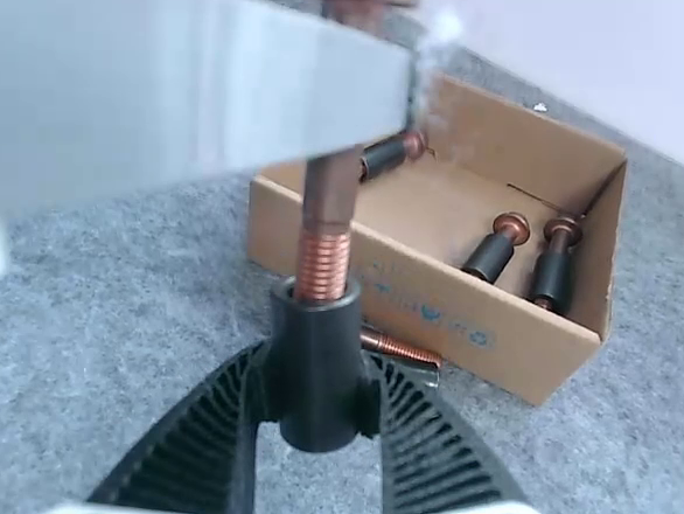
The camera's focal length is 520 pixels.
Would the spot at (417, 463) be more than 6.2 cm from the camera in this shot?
yes
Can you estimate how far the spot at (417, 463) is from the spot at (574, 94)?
roughly 41.7 cm
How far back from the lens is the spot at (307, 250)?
Its depth is about 9.4 cm.
